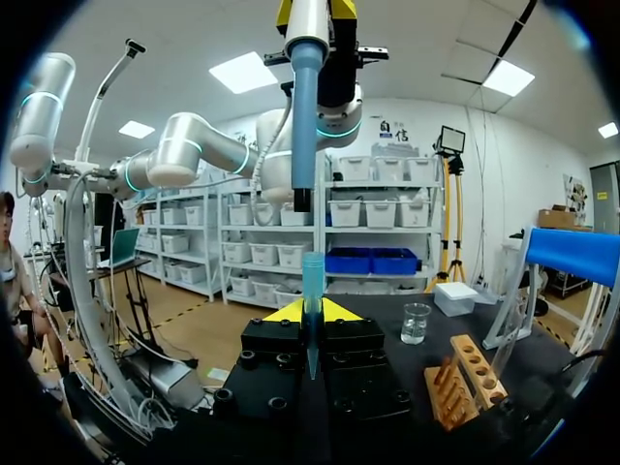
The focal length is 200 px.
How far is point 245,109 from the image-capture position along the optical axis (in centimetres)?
255.4

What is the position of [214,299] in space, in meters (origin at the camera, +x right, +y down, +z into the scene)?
(-1.287, 0.950, 2.295)

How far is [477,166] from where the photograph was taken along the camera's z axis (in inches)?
75.93

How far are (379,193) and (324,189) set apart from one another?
0.679 m

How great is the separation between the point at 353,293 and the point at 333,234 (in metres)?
0.772

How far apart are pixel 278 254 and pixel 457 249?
185.9 cm

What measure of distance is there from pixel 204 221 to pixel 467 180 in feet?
10.669

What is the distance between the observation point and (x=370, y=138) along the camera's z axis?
7.453 ft

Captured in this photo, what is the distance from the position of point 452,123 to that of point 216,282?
3818mm

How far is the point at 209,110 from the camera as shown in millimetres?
2431

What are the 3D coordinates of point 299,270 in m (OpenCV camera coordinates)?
(-0.141, 0.432, 1.952)

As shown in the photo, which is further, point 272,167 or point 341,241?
point 341,241

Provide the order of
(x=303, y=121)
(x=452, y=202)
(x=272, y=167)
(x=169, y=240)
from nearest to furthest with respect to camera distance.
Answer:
1. (x=303, y=121)
2. (x=272, y=167)
3. (x=452, y=202)
4. (x=169, y=240)

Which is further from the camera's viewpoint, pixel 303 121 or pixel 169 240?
pixel 169 240

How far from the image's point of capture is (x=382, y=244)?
229.8cm

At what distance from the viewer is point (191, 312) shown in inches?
73.21

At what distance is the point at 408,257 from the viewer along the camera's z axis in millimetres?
1884

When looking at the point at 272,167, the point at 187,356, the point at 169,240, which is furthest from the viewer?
the point at 169,240

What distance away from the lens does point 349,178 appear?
183.3 cm

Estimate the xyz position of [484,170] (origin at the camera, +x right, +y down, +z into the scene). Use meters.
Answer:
(2.221, -0.719, 1.898)

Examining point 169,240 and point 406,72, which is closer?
point 406,72

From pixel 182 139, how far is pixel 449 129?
1.834 m

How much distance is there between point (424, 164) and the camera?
1646 millimetres
